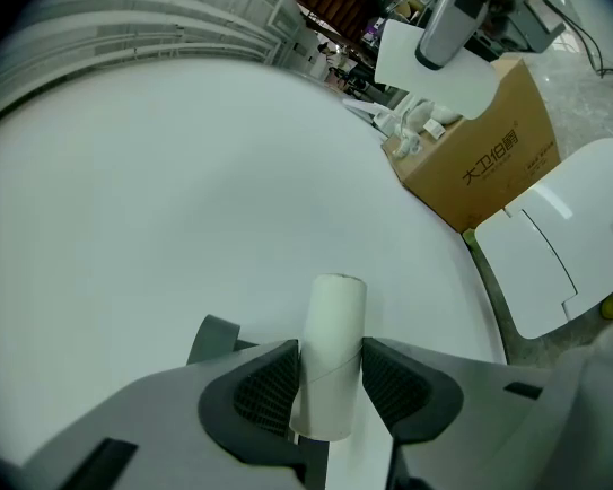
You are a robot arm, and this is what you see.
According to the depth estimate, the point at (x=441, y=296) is 35 centimetres from the camera.
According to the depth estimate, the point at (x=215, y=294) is 17 centimetres from the camera.
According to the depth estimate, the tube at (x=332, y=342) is 9 centimetres from the camera.
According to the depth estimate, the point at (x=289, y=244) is 25 centimetres from the camera.
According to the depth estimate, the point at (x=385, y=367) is 6 centimetres from the camera.
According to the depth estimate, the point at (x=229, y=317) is 16 centimetres from the camera.
